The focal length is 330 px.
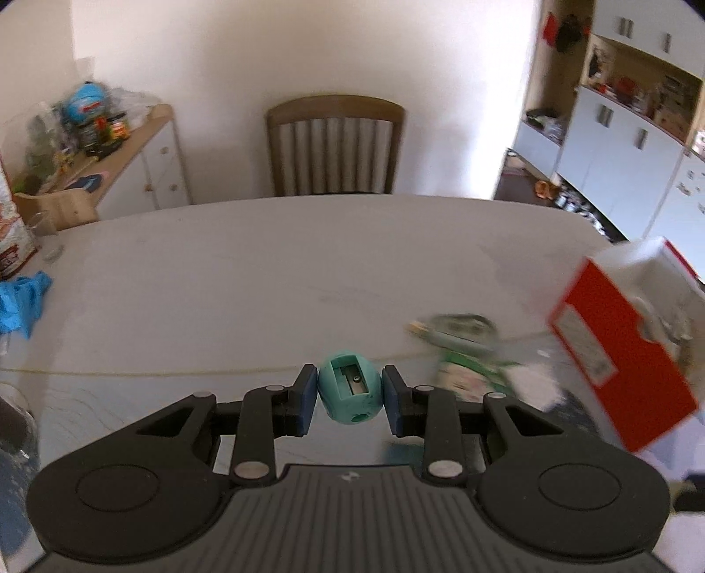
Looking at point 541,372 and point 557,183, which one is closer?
point 541,372

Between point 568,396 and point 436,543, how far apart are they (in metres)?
0.342

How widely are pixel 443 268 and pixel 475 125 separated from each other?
100.8 cm

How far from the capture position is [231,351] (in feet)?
1.031

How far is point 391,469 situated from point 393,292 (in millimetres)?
326

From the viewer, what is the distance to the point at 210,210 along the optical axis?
483 millimetres

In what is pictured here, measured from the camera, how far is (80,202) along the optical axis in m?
0.444

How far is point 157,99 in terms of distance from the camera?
0.821 meters

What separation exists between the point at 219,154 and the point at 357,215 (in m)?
0.815

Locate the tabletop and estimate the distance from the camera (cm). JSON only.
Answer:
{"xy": [265, 265], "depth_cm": 40.2}

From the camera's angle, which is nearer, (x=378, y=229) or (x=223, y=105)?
(x=378, y=229)

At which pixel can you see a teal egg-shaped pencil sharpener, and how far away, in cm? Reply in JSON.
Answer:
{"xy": [349, 393], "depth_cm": 13.7}

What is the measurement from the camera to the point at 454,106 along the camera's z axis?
3.420 ft

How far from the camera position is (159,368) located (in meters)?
0.291

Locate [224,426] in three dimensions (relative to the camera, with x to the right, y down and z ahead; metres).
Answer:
(-0.038, 0.040, 0.090)

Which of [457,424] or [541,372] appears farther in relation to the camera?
[541,372]

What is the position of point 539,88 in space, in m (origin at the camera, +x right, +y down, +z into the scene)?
(1.733, -1.858, 2.202)

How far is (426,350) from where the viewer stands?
32.8cm

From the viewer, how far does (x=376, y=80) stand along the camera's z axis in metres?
0.943
